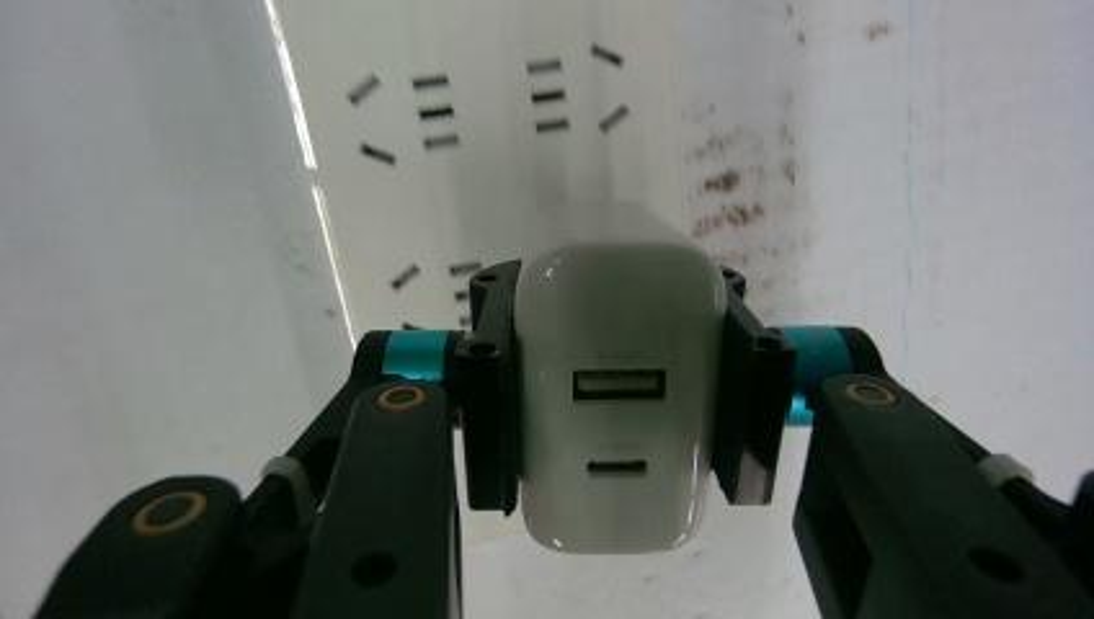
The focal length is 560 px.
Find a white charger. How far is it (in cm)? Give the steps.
Location: (620, 290)
Edges: (522, 371), (715, 388)
Size in pixels = sqrt((715 - 522)^2 + (388 - 371)^2) = 194 px
Real size ≈ 2.9 cm
Distance = focal length * real size / size in pixels = 560 * 2.9 / 194 = 8.4 cm
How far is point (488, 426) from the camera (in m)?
0.082
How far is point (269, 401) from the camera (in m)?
0.164
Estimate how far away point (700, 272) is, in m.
0.081
